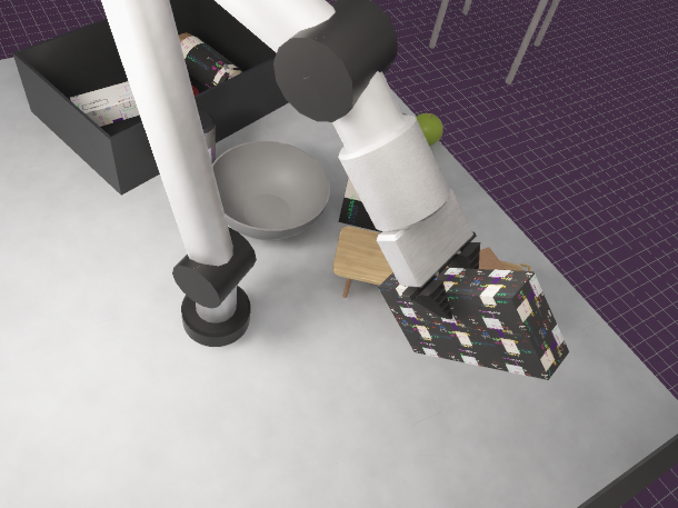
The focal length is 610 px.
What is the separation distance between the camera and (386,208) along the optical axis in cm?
51.2

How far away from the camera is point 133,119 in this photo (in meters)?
1.093

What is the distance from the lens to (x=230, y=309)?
82.4 cm

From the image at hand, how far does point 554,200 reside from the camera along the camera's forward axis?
7.373 feet

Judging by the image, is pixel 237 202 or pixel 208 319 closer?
pixel 208 319

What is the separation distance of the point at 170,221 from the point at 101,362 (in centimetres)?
25.6

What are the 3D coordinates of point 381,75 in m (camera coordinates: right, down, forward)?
(0.035, -0.145, 0.495)

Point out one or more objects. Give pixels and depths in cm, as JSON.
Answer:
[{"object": "jar", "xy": [206, 61], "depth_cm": 112.4}, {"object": "bowl", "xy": [270, 189], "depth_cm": 103.3}, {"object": "box", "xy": [485, 321], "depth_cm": 54.0}]

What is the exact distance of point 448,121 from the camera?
2438 mm

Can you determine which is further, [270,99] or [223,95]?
[270,99]

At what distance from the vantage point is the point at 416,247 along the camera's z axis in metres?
0.531

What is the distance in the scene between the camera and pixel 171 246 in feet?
3.086

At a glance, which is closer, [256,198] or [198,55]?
[256,198]

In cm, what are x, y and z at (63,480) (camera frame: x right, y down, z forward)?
(-32.2, 26.5, 71.6)

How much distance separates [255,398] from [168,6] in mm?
496

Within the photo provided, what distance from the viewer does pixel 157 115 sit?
0.582 metres

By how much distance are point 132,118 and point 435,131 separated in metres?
0.549

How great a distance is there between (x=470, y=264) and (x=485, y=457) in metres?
0.349
